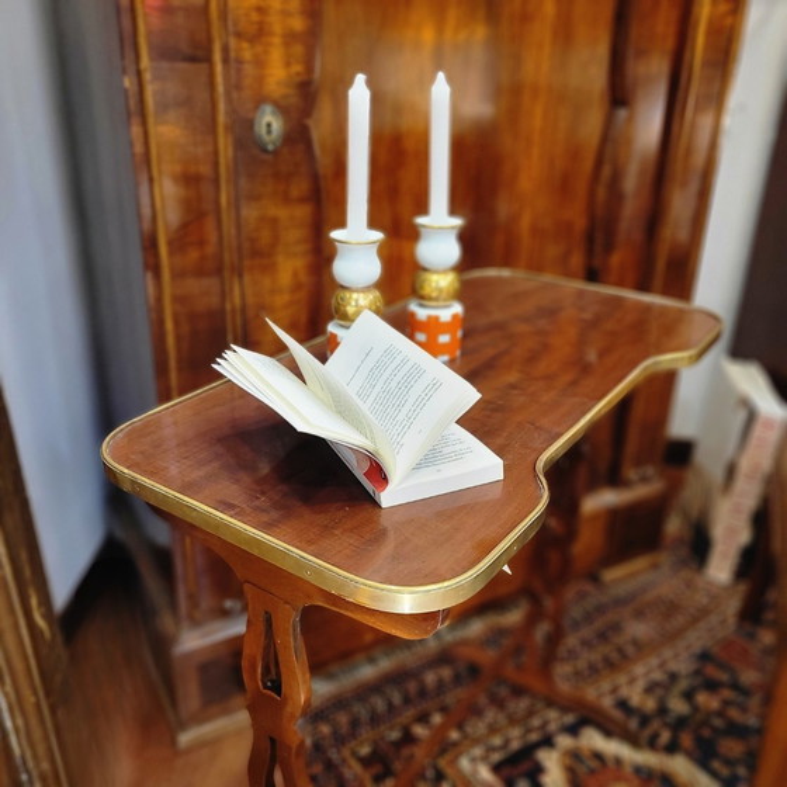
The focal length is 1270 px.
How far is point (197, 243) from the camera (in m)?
1.51
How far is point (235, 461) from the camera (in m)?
1.13
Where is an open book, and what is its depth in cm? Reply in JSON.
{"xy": [377, 409], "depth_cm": 112.6}
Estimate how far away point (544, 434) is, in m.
1.19
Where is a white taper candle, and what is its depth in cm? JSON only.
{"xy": [357, 159], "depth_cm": 118.0}
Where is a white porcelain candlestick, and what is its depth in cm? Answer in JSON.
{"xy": [437, 290], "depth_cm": 132.6}
